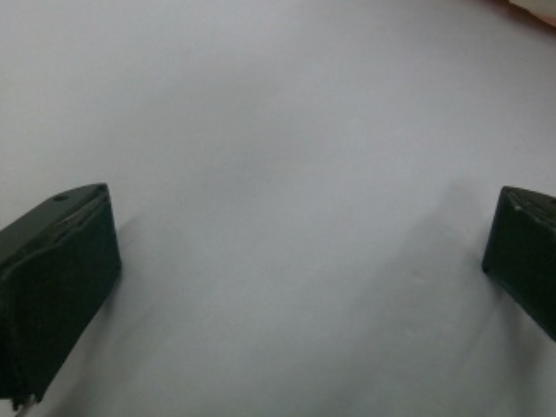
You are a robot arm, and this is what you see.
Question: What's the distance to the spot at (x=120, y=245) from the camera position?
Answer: The depth is 3.8 inches.

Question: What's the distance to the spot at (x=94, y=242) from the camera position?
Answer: The depth is 3.0 inches.

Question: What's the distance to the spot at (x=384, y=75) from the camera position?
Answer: The depth is 4.8 inches.

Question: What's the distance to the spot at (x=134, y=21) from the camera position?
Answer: The depth is 5.1 inches.

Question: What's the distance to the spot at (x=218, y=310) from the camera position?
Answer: The depth is 3.6 inches.

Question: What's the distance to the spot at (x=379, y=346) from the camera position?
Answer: The depth is 3.5 inches.

